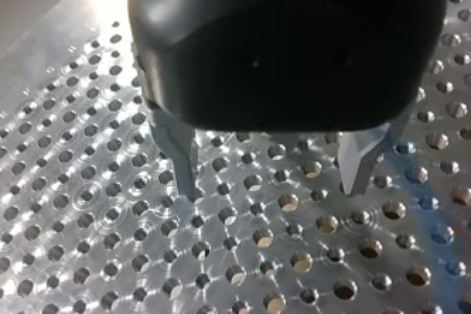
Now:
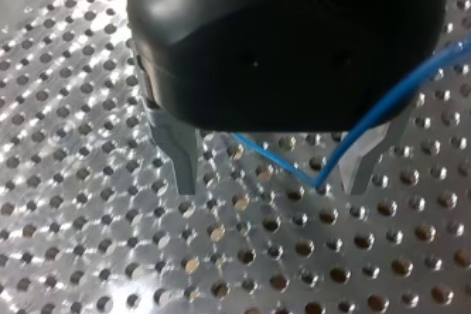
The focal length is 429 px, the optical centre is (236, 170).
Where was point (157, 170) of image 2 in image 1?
[197, 230]
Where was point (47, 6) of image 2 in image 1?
[71, 64]
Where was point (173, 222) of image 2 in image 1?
[220, 294]
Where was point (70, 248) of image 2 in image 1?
out of view
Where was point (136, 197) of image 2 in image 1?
[174, 264]
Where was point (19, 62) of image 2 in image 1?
[41, 123]
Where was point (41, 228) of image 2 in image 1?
[64, 309]
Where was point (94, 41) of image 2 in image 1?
[121, 94]
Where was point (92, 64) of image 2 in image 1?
[120, 118]
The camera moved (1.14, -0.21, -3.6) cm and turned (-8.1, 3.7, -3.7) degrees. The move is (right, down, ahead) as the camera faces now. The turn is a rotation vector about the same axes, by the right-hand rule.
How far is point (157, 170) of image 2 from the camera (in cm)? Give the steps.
In image 1: (197, 230)
Lens distortion: small
With the camera's turn undone = (197, 230) rotated by (8.1, -3.7, 3.7) degrees = (167, 166)
Parallax in x = 167 - 157 = 10 px
Pixels from centre = 167 - 236 = -69 px
Depth = (focal length · move right - pixels from centre · move ahead) / parallax = (429 · 1.14 - (-69) · (-3.6)) / 10 = (489.06 - 248.4) / 10 = 240.66 / 10 = 24.1 cm
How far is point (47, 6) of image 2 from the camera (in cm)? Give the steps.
In image 1: (71, 64)
Lens distortion: small
With the camera's turn undone = (71, 64) rotated by (8.1, -3.7, 3.7) degrees = (39, -20)
Parallax in y = -20 - 6 = -26 px
Pixels from centre = -20 - 170 = -190 px
Depth = (focal length · move down - pixels from centre · move ahead) / parallax = (429 · (-0.21) - (-190) · (-3.6)) / (-26) = (-90.09 - 684) / (-26) = -774.09 / (-26) = 29.8 cm
